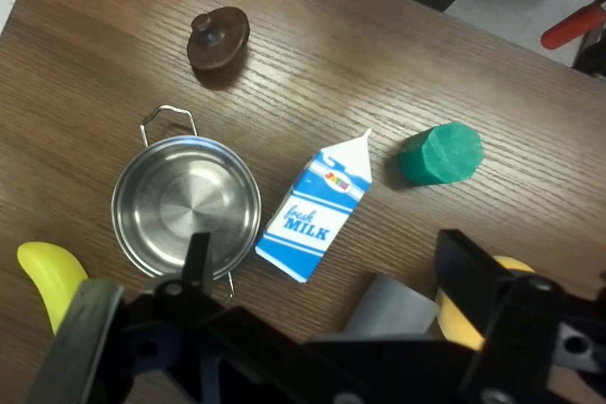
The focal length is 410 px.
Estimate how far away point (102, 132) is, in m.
0.310
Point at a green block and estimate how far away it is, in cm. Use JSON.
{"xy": [442, 152], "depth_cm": 26.5}
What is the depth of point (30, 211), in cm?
31.0
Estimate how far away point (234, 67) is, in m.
0.308
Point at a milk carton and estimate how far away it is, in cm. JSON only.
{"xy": [330, 187], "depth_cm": 25.4}
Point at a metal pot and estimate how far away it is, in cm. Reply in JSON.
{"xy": [185, 189], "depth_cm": 30.3}
